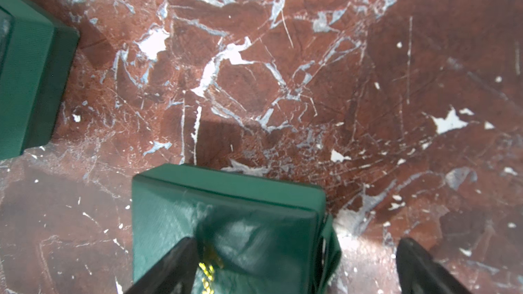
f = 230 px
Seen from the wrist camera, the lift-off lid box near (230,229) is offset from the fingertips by 2.6 centimeters to the left.
